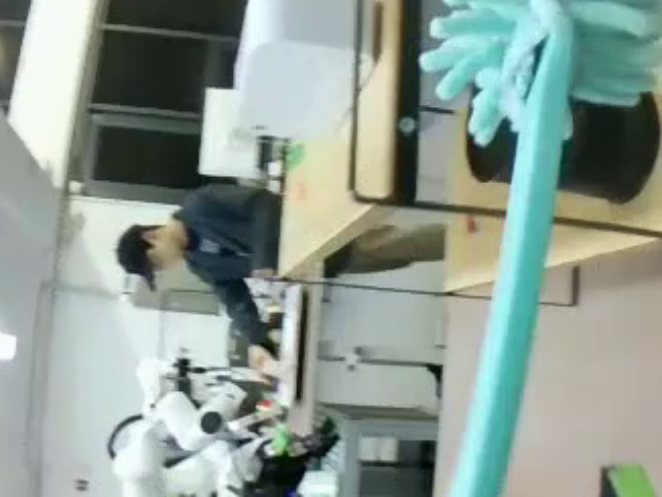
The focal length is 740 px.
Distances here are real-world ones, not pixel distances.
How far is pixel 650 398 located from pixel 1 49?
5.564m

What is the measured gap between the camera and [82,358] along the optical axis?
20.077 feet

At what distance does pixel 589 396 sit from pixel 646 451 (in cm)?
12.4

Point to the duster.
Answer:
(520, 232)

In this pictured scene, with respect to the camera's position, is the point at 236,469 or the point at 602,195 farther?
the point at 236,469

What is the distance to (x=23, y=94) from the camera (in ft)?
17.753

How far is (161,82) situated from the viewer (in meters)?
6.268

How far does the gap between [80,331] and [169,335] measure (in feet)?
2.661

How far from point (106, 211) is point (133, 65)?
1.309m

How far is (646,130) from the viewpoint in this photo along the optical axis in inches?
16.46

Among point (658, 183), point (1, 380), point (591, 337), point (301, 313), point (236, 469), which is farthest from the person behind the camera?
point (1, 380)

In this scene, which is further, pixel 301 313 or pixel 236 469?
pixel 301 313

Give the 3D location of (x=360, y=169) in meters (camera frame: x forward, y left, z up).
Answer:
(0.368, -0.015, 0.040)

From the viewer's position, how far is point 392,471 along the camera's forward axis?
266.8cm

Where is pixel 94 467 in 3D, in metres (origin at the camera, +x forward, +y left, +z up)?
(6.030, 2.058, -1.900)

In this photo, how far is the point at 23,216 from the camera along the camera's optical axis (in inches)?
206.64

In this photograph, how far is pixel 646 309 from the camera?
2.197ft

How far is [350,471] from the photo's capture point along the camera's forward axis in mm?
2520
